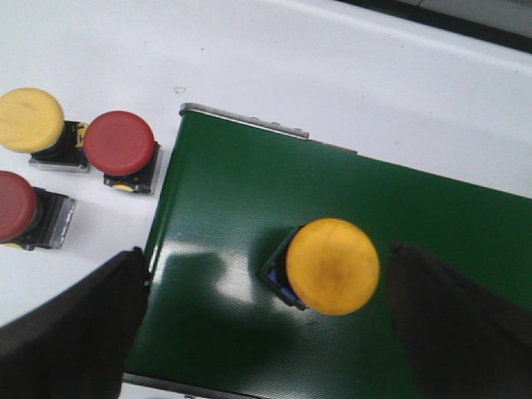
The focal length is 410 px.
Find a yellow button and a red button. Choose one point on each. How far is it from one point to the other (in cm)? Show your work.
Yellow button: at (32, 118), depth: about 22.7 cm
Red button: at (119, 143), depth: about 23.0 cm
Gap across the image: about 4.8 cm
Depth gap = 23.0 - 22.7 = 0.3 cm
Total distance = sqrt(gap across the image^2 + depth gap^2) = sqrt(4.8^2 + 0.3^2) = 4.8 cm
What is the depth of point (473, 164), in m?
0.342
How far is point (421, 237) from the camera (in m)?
0.250
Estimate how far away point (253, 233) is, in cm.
23.8
